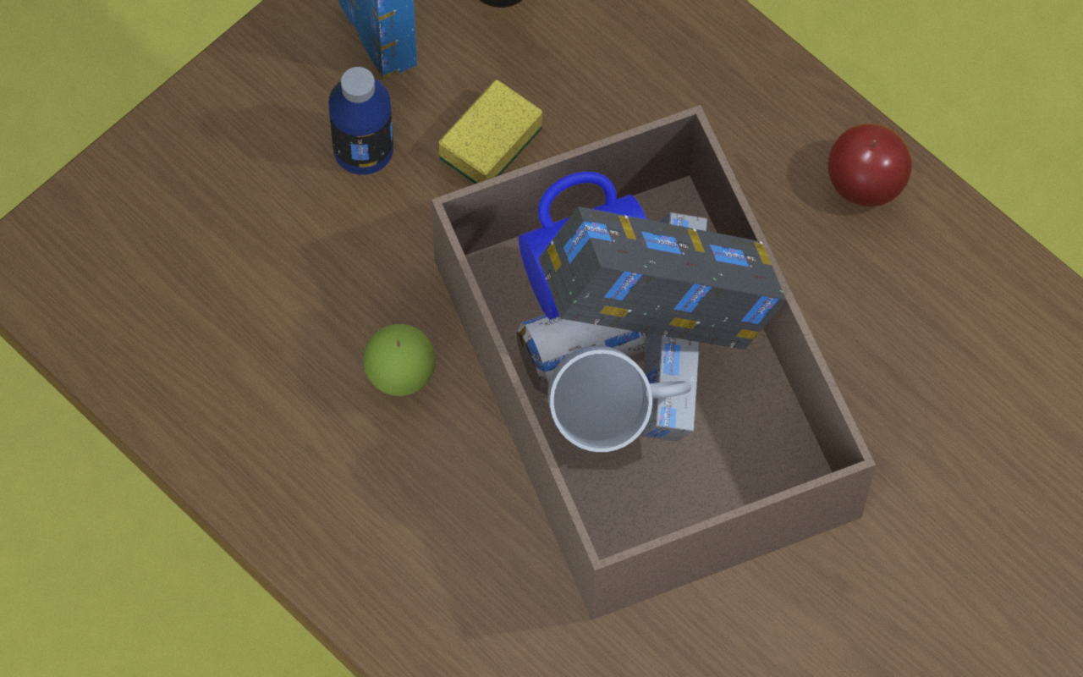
So how far away from us is the box seen at 661,278 in this picture (metres)? Answer in JSON.
=> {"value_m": 2.71}
Give me the depth of the sponge seen at 491,134. Use metres. Answer in JSON.
=> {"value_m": 2.98}
How far back from the lens is the bottle seen at 360,123 (metres)? Answer in JSON.
=> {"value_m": 2.92}
Which one is more in the foreground, the spot at pixel 696,386 or the spot at pixel 177,604? Answer in JSON.
=> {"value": "spot at pixel 696,386"}
Guess how far the mug seen at 604,398 is from the lens. Use metres. Answer in JSON.
=> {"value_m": 2.82}
What distance is the spot at pixel 563,551 from the camera at (metres)? Answer in JSON.
=> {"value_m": 2.83}
how far away is the spot at pixel 702,130 from the camera in this shot
Use metres. Answer in JSON.
=> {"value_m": 2.89}
